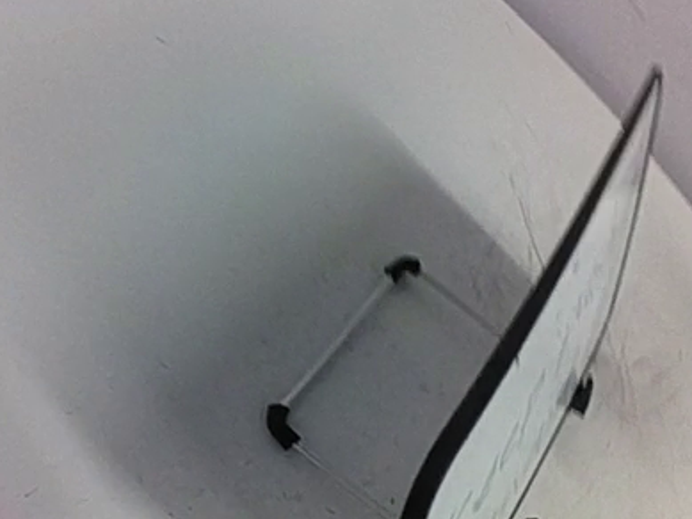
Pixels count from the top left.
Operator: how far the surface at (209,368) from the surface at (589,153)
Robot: 46.3 cm
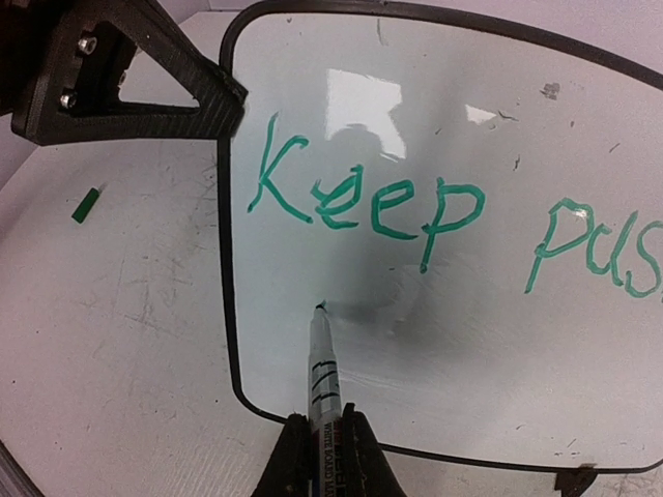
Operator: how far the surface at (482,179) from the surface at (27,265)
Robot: 41.7 cm
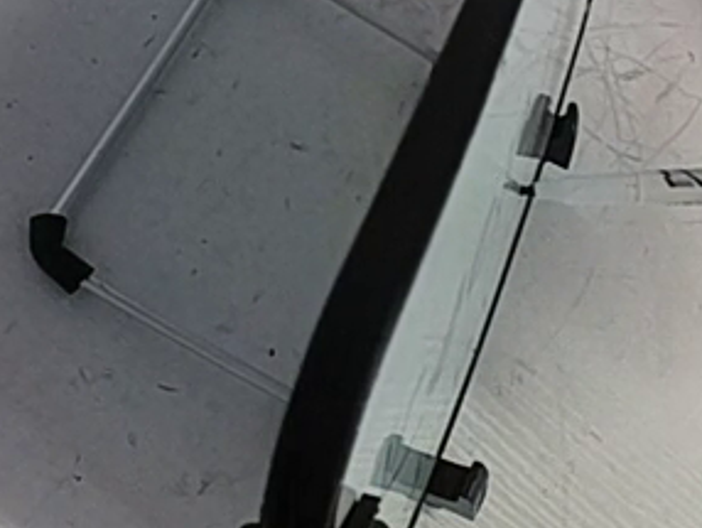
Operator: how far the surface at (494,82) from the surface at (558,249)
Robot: 28.9 cm
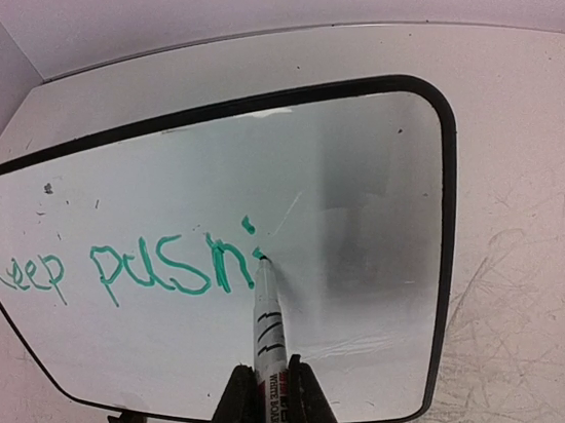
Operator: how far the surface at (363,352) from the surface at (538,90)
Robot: 39.0 cm
